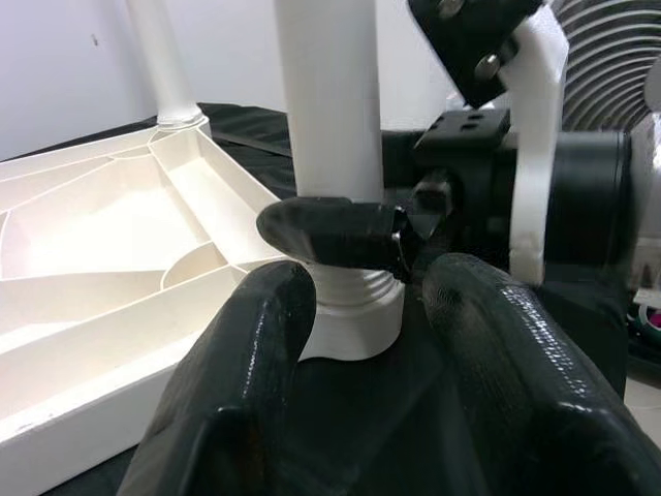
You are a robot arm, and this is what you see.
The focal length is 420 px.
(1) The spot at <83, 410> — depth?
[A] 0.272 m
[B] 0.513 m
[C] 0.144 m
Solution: C
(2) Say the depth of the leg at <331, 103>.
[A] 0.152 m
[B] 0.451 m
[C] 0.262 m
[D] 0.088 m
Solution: A
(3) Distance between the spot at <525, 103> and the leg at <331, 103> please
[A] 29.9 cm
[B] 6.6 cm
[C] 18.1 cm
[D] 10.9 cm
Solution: B
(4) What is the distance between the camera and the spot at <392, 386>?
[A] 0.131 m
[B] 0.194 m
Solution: B
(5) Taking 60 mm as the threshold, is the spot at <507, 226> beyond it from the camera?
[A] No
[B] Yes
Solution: B
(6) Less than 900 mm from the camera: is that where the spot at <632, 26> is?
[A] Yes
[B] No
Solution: A
